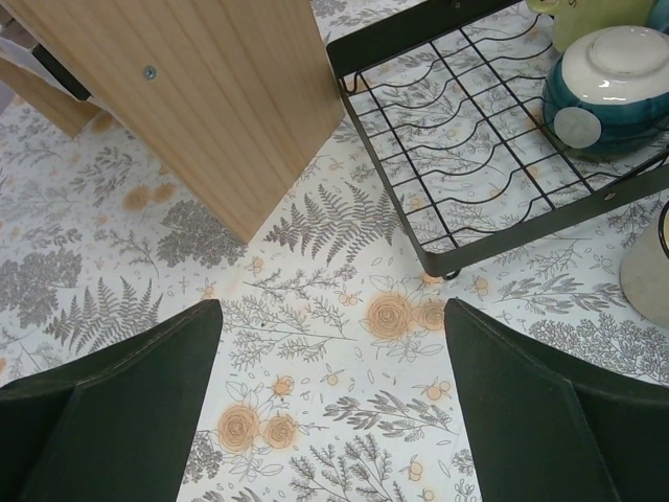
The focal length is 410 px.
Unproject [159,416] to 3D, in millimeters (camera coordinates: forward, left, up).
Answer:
(98, 42, -39)

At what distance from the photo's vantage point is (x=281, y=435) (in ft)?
1.184

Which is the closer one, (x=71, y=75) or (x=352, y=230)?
(x=71, y=75)

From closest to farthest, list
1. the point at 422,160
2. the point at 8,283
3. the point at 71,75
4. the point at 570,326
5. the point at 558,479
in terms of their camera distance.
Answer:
the point at 558,479, the point at 71,75, the point at 570,326, the point at 422,160, the point at 8,283

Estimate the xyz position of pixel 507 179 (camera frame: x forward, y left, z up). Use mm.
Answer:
(408, -172, 76)

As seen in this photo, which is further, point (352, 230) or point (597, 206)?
point (352, 230)

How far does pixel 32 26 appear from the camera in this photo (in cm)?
22.1

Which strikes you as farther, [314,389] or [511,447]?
[314,389]

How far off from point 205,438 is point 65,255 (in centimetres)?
31.7

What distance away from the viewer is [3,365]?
47.2cm

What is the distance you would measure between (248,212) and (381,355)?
0.199 m

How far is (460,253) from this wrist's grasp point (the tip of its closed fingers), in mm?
206

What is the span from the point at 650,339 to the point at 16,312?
0.668m

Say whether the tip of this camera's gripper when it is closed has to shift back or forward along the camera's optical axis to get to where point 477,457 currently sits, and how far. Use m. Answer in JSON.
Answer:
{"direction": "back", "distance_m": 0.034}

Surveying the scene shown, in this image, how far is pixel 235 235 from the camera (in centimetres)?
43.8

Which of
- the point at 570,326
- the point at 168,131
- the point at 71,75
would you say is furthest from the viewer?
the point at 570,326

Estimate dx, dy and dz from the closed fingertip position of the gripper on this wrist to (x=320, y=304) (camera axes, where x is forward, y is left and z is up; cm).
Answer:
(25.5, 1.3, -2.9)

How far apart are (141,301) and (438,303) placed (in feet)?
1.061

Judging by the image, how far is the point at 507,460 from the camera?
0.094 m

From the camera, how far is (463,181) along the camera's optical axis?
0.419 metres

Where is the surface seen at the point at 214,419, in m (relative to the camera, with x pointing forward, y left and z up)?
(0.382, 0.112, -0.154)

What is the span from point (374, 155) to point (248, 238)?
0.166 m

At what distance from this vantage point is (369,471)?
332 mm

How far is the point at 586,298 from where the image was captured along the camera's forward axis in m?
0.345

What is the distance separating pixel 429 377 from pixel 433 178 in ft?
0.660

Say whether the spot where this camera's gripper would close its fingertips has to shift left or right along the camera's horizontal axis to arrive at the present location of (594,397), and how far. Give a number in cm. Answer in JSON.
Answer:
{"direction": "right", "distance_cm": 4.2}

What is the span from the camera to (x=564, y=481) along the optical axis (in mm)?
72
